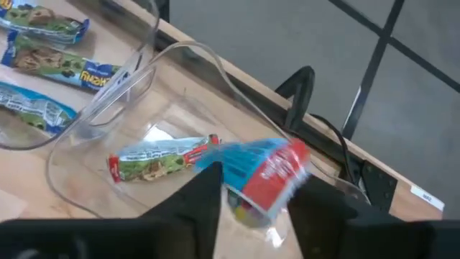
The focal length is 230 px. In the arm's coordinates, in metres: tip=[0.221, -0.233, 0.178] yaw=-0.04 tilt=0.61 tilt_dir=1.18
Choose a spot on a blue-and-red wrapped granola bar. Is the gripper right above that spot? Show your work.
Blue-and-red wrapped granola bar: at (268, 171)
Going straight down, the gripper lands at: (253, 170)
Gap right in the picture ≈ -0.001 m
Gap up in the picture ≈ -0.001 m
Picture right, in the arm's axes = (cos(yaw), sin(yaw)) = (cos(-0.04), sin(-0.04)) = (0.999, -0.040)
Picture up, in the arm's axes = (-sin(yaw), cos(yaw)) = (0.040, 0.999)
Move = gap right * picture right + gap up * picture up = -0.001 * (0.999, -0.040) + (-0.001) * (0.040, 0.999) = (-0.001, -0.001) m
Target = tip + move = (0.221, -0.233) + (-0.001, -0.001) = (0.220, -0.234) m
Length of the move = sqrt((-0.001)^2 + (-0.001)^2) = 0.001 m
Lined up (within 0.02 m)? 0.001 < 0.02, so yes
